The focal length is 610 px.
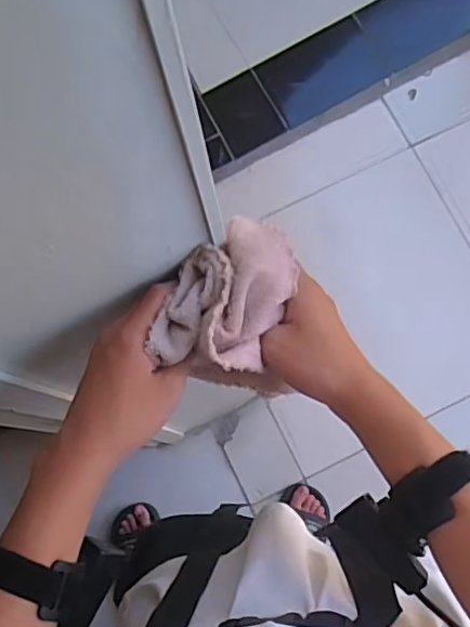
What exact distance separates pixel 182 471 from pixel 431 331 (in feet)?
2.237

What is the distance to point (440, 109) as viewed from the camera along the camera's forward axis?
160.1cm

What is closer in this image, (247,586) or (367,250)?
(247,586)

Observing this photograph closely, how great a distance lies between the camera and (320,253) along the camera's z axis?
156.8 centimetres

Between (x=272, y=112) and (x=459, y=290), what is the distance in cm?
67.2

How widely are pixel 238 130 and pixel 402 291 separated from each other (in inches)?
23.31

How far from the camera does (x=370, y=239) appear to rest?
1528mm

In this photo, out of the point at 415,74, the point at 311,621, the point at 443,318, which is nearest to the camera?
the point at 311,621

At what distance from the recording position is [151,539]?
0.680m

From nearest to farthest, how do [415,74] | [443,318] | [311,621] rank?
1. [311,621]
2. [443,318]
3. [415,74]

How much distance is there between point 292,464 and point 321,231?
59.1 cm

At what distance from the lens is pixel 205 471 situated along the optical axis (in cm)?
139.6

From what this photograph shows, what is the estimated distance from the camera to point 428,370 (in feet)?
4.819

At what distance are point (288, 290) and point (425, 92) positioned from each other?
136.3cm

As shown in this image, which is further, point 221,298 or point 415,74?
point 415,74

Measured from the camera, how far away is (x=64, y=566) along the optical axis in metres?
0.378

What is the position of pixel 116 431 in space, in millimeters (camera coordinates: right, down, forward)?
(-81, 81, 412)

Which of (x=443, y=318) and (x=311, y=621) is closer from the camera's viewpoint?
(x=311, y=621)

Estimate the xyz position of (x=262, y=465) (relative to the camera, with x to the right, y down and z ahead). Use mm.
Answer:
(64, 353, 1394)

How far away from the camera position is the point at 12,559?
372mm

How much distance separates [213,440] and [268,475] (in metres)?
0.151

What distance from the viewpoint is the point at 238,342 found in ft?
1.417

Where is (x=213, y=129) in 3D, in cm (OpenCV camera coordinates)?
(-5.3, -46.3, 157.2)
